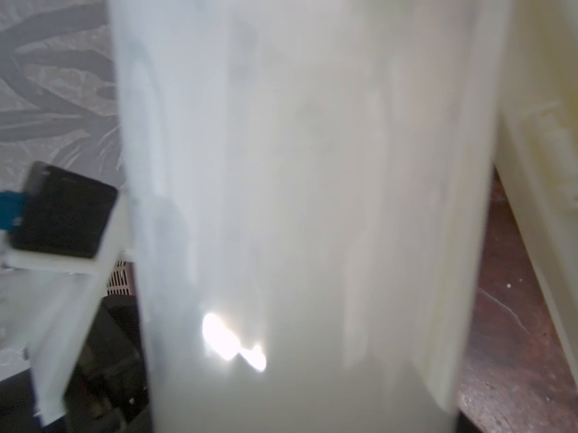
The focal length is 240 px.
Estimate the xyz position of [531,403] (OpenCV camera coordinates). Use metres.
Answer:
(0.137, 0.098, 0.131)

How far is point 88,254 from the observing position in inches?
4.23

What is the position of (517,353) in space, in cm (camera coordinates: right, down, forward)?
(13.0, 7.3, 13.3)

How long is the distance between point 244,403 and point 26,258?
0.101 meters

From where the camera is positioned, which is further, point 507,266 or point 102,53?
point 102,53

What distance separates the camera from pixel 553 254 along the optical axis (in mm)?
122

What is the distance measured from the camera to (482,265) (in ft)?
0.456

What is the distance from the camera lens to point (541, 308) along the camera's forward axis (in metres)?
0.126

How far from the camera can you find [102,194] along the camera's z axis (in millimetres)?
110

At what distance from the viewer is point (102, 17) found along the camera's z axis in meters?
0.346

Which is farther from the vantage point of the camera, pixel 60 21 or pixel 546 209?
pixel 60 21

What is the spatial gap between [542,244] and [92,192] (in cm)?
22.1

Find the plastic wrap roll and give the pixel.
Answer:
[297, 188]

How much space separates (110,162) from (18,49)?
0.492 ft

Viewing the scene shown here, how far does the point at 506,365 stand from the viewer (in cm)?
13.6

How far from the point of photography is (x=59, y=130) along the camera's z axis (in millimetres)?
350

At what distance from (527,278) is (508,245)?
0.019m

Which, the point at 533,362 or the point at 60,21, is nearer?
the point at 533,362
